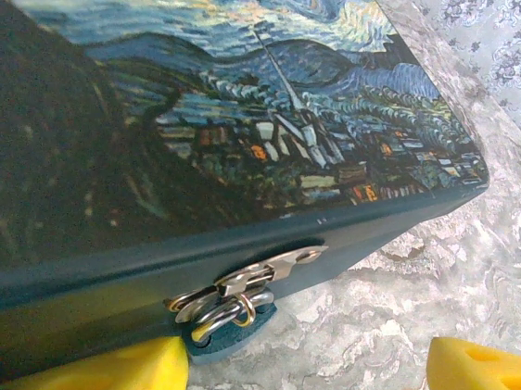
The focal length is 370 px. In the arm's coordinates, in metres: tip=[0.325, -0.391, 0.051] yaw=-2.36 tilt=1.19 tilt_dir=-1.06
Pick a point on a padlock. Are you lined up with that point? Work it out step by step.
Padlock: pixel (225, 318)
Where the gripper would land if it went straight down: (249, 385)
Gap right in the image ≈ -0.023 m
Gap up in the image ≈ 0.004 m
Image right, in the arm's axes = (cos(yaw), sin(yaw)) = (cos(-2.36), sin(-2.36)) = (-0.710, -0.704)
Image up, in the arm's axes = (-sin(yaw), cos(yaw)) = (0.704, -0.710)
Move = gap right × image right + gap up × image up = -0.023 × (-0.710, -0.704) + 0.004 × (0.704, -0.710) = (0.019, 0.013) m
Target = tip + move = (0.325, -0.391) + (0.019, 0.013) = (0.344, -0.378) m
Distance to move = √(0.019² + 0.013²) = 0.023 m
Lined up (within 0.02 m)? 0.023 ≥ 0.02, so no
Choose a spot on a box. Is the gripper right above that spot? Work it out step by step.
Box: pixel (278, 109)
Where the gripper would land if it went straight down: (249, 385)
Gap right in the image ≈ -0.033 m, after correcting for the viewing angle (in raw pixels, the point is right of the landing spot)
Gap up in the image ≈ 0.029 m
Image right, in the arm's axes = (cos(yaw), sin(yaw)) = (cos(-2.36), sin(-2.36)) = (-0.710, -0.704)
Image up, in the arm's axes = (-sin(yaw), cos(yaw)) = (0.704, -0.710)
Move = gap right × image right + gap up × image up = -0.033 × (-0.710, -0.704) + 0.029 × (0.704, -0.710) = (0.044, 0.003) m
Target = tip + move = (0.325, -0.391) + (0.044, 0.003) = (0.369, -0.388) m
Distance to move = √(0.044² + 0.003²) = 0.044 m
Lined up (within 0.02 m)? 0.044 ≥ 0.02, so no
